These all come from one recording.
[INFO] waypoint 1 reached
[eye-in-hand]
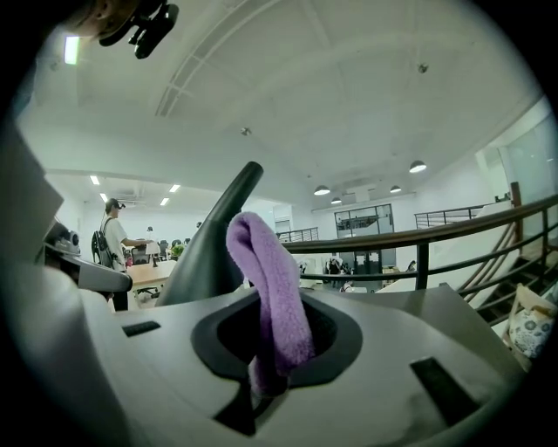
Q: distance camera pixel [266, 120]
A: 2.49 m
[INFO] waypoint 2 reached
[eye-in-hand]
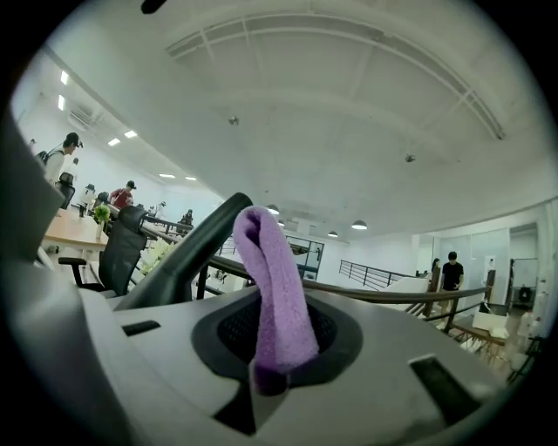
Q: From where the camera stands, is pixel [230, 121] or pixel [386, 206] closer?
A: Pixel [230, 121]
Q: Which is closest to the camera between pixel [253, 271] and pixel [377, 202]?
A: Pixel [253, 271]
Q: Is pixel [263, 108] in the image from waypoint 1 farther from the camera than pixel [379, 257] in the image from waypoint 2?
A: No
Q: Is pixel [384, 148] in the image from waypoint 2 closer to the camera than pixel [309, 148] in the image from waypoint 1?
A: Yes
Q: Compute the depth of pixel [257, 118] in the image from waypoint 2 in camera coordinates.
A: 2.36 m
